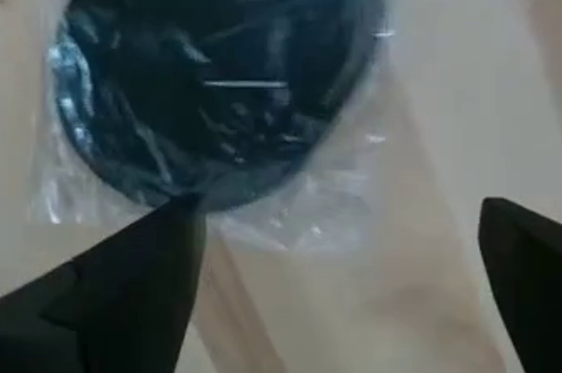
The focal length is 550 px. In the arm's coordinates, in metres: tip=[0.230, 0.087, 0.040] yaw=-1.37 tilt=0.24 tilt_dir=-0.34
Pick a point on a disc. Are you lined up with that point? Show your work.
Disc: at (216, 31)
Spot straight below the gripper: (302, 161)
Offset right in the picture ≈ -0.024 m
Offset up in the picture ≈ 0.038 m
Picture right, in the arm's axes = (cos(yaw), sin(yaw)) = (cos(-1.37), sin(-1.37)) = (0.199, -0.980)
Picture up, in the arm's axes = (-sin(yaw), cos(yaw)) = (0.980, 0.199)
Move = offset right × picture right + offset up × picture up = -0.024 × (0.199, -0.980) + 0.038 × (0.980, 0.199) = (0.032, 0.031) m
New position = tip + move = (0.230, 0.087) + (0.032, 0.031) = (0.262, 0.118) m
Distance to move = √(0.032² + 0.031²) = 0.045 m
Lined up (within 0.02 m)? 0.045 ≥ 0.02, so no
